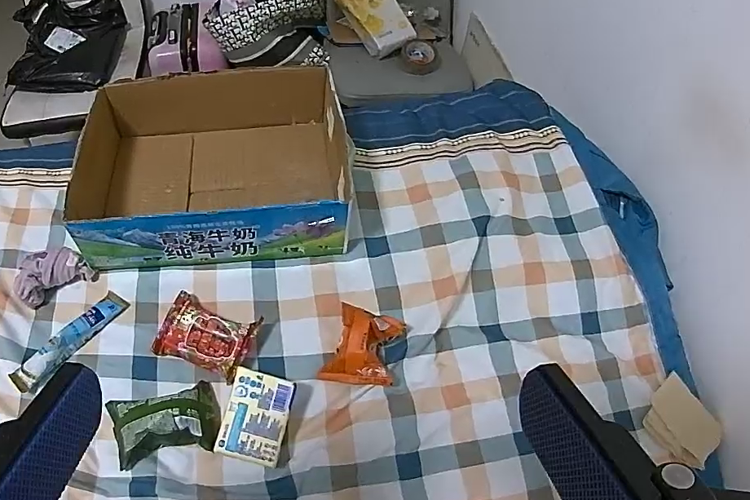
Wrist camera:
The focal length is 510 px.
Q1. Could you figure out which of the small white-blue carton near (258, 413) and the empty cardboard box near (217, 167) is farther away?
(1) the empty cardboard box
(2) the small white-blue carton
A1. (1) the empty cardboard box

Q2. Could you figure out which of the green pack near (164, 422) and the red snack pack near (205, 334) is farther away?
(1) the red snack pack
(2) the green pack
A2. (1) the red snack pack

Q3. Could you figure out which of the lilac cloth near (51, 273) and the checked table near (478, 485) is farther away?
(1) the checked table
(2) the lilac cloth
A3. (2) the lilac cloth

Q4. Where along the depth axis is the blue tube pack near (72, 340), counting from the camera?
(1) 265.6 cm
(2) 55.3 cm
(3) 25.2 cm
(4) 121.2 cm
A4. (2) 55.3 cm

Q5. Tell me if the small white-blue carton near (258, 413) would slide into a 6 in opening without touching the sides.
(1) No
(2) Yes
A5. (2) Yes

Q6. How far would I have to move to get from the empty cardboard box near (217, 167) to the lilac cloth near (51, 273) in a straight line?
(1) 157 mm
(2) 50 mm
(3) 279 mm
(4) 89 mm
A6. (3) 279 mm

